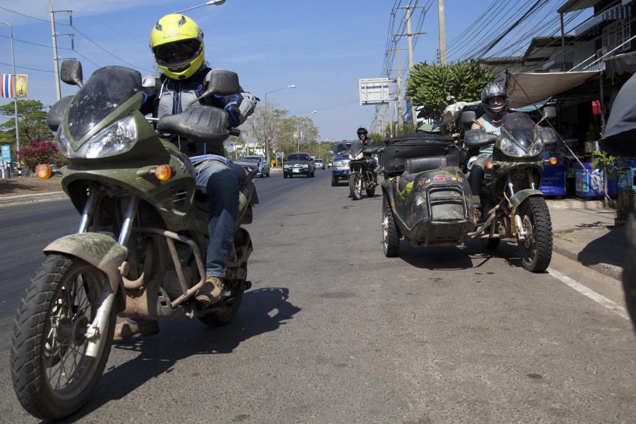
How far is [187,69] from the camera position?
3.83 meters

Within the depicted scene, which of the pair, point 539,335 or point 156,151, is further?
point 539,335

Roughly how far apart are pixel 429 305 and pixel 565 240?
3.55 meters

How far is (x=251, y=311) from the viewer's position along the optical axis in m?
4.93

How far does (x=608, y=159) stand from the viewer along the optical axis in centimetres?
898

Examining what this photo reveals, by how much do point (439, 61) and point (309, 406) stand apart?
18.1 m

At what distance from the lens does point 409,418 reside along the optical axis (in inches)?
110

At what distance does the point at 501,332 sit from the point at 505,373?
0.80 m

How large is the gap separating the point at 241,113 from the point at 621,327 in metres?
3.06

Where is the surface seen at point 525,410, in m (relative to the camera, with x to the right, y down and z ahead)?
(1.02, 0.98, 2.83)

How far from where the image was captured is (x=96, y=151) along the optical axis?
2.88 metres

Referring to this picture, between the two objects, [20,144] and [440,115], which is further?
[20,144]

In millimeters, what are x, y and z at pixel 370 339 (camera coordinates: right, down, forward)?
(367, 898, 4055)

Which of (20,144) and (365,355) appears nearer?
(365,355)

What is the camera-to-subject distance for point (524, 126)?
6.29 m

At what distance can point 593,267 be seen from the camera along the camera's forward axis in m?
6.14

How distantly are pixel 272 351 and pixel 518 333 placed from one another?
1.73m

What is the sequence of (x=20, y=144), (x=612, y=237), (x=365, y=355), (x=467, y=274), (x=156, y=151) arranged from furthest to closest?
(x=20, y=144) > (x=612, y=237) > (x=467, y=274) > (x=365, y=355) > (x=156, y=151)

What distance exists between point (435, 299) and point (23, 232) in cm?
939

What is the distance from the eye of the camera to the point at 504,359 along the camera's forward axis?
3541mm

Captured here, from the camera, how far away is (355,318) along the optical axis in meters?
4.61

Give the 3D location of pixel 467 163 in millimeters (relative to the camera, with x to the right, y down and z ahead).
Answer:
(1939, -635, 7473)

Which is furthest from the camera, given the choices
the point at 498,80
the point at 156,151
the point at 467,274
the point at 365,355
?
the point at 498,80
